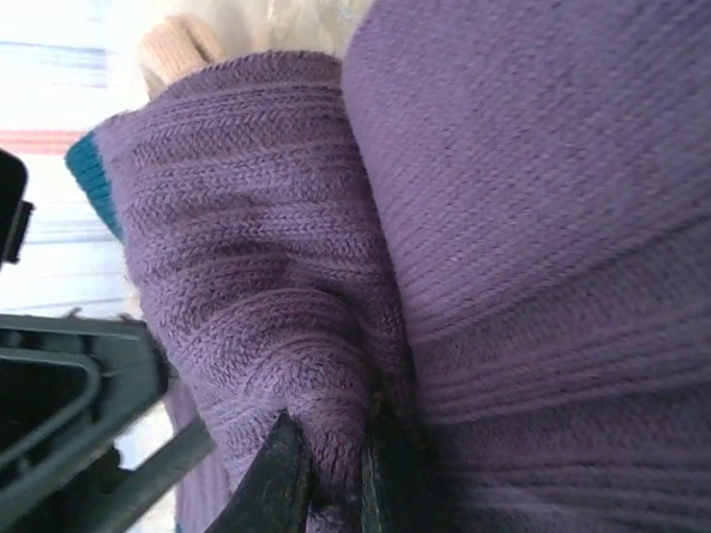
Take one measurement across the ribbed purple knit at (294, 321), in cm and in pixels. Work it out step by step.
Actual size ≈ 4.1 cm
Opposite edges: (168, 354), (397, 295)
Size in pixels = sqrt((397 - 168)^2 + (354 - 295)^2) = 236 px
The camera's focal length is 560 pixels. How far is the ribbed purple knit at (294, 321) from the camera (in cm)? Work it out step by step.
Depth = focal length * actual size / size in pixels = 560 * 4.1 / 236 = 9.7 cm
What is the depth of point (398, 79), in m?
0.081
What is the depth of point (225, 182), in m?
0.098
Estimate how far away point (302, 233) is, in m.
0.096
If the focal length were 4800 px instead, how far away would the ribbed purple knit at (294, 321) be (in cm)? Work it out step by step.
Depth = focal length * actual size / size in pixels = 4800 * 4.1 / 236 = 83.4 cm
